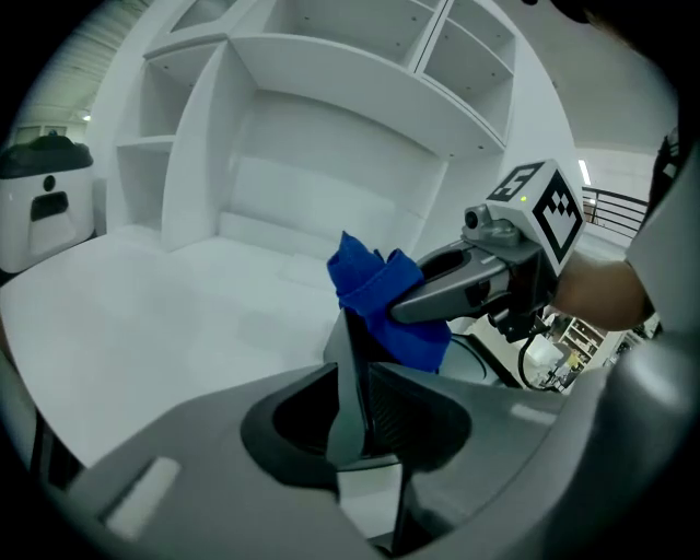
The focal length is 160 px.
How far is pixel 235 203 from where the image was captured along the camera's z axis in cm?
45.6

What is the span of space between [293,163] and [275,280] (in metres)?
0.38

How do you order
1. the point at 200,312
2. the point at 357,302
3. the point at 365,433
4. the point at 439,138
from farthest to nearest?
1. the point at 439,138
2. the point at 200,312
3. the point at 357,302
4. the point at 365,433

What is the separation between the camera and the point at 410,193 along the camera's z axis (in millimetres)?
525

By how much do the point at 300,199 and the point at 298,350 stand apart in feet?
1.52

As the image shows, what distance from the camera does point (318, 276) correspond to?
43.0cm

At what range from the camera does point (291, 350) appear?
0.672 feet

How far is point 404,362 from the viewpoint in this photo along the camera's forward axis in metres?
0.14

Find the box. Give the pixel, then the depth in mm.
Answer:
[348,373], 120 mm

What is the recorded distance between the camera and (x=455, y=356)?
0.655 feet

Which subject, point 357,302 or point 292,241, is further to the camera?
point 292,241

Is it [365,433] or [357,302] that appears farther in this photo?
[357,302]

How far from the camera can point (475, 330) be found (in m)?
0.76

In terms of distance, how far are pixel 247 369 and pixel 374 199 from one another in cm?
56.0

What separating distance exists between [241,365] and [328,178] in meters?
0.54

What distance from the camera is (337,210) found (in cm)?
52.1

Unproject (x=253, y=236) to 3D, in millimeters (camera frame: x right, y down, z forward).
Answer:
(-321, -143, 479)

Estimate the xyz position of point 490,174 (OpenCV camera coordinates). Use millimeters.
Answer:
(359, -277, 307)
